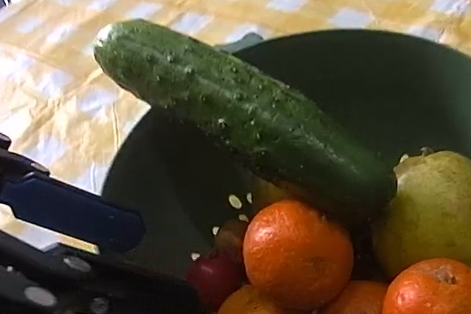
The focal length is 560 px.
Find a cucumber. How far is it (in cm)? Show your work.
Location: (277, 135)
Endpoints: (225, 147), (271, 77)
Size in pixels = √((271 − 225)² + (147 − 77)²) = 84 px
True size ≈ 3.5 cm
Depth = focal length × true size / size in pixels = 560 × 3.5 / 84 = 23.3 cm
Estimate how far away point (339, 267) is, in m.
0.223
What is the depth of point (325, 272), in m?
0.219
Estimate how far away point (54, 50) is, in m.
0.473
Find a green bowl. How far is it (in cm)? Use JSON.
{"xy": [405, 94], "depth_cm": 28.3}
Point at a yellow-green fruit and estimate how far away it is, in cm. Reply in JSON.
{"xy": [446, 208], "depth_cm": 22.2}
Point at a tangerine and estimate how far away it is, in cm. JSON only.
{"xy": [442, 301], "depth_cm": 19.1}
